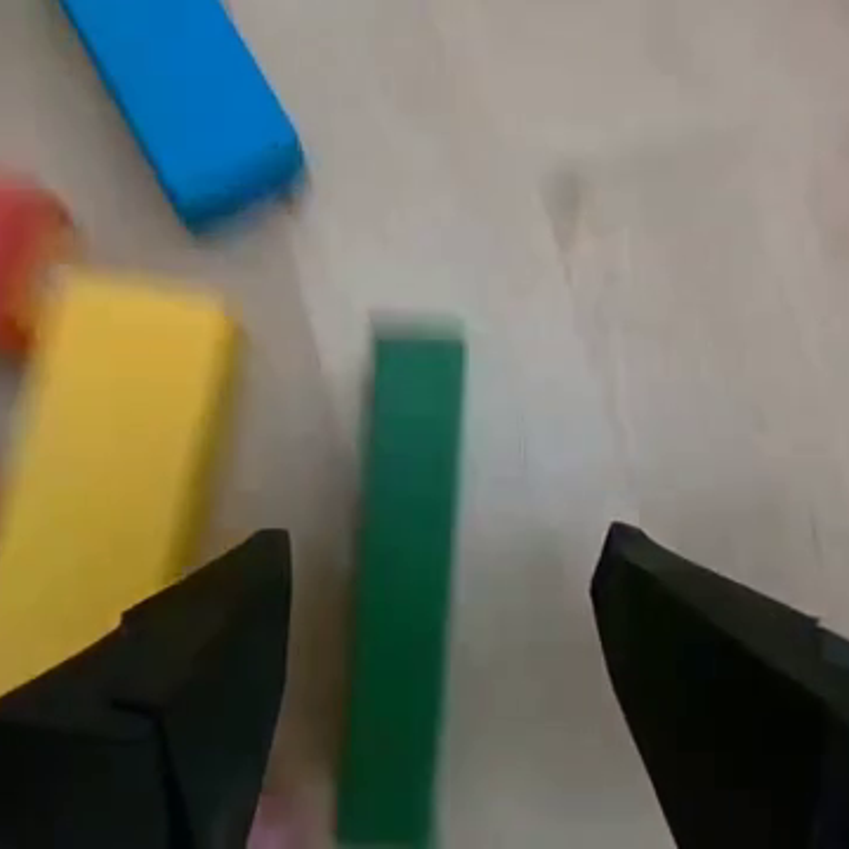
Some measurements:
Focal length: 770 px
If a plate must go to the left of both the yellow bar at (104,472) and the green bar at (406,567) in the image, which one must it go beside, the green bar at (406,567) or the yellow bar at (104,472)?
The yellow bar.

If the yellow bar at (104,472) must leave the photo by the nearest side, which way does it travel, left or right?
Left.

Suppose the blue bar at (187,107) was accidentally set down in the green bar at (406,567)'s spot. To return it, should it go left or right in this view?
Left.

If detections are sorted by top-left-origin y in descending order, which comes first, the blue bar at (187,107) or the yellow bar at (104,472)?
The yellow bar.

